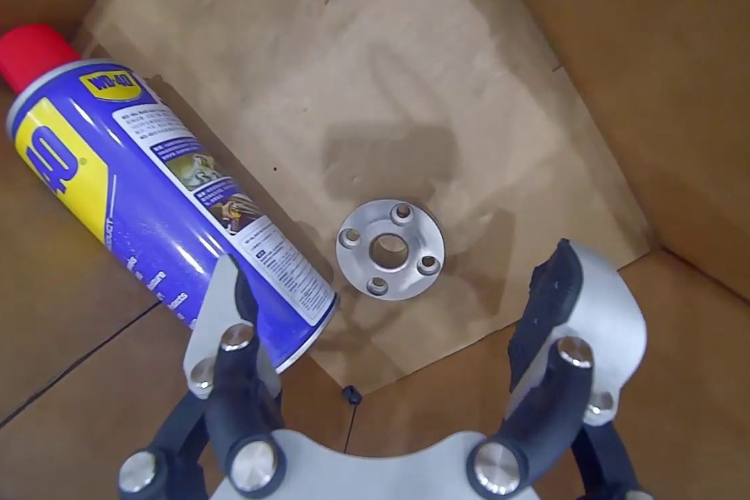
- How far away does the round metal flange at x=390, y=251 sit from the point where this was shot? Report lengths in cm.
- 17.4 cm
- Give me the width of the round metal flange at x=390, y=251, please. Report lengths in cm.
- 5.6 cm
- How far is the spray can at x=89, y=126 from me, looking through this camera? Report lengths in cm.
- 12.4 cm
